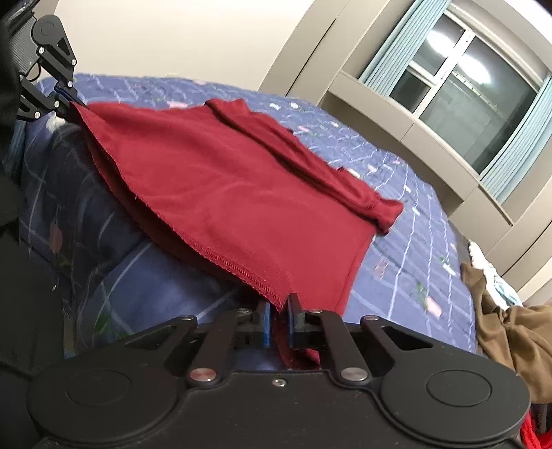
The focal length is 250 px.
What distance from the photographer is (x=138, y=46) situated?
87.8cm

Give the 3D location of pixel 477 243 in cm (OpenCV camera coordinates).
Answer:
(152.4, 4.8, 155.1)

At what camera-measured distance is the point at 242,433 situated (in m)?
0.038

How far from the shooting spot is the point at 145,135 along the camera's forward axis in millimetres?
267

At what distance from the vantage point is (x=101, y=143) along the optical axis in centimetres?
18.9

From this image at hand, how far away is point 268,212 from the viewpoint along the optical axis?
10.41 inches

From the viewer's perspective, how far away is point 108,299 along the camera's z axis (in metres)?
0.159

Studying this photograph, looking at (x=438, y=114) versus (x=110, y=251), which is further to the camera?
(x=438, y=114)

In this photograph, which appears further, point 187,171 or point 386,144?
point 386,144

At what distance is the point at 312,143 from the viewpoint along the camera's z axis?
0.666 metres

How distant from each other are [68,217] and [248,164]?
0.242 metres

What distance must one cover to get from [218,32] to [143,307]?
5.535ft

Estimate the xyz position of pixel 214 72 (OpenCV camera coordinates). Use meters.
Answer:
(-0.436, -1.102, 1.442)

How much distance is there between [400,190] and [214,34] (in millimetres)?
1397

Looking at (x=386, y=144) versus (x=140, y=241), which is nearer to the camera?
(x=140, y=241)

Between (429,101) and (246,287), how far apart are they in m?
2.587

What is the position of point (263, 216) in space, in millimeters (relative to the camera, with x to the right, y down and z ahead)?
(-16, -20, 252)

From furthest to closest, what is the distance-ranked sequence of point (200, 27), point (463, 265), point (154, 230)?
point (200, 27) → point (463, 265) → point (154, 230)

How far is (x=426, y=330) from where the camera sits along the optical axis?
10.85 inches

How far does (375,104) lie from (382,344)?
1953 mm

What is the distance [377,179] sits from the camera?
2.504 feet

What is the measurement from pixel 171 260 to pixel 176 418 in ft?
0.445

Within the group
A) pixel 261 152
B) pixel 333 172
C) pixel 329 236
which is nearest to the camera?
pixel 329 236
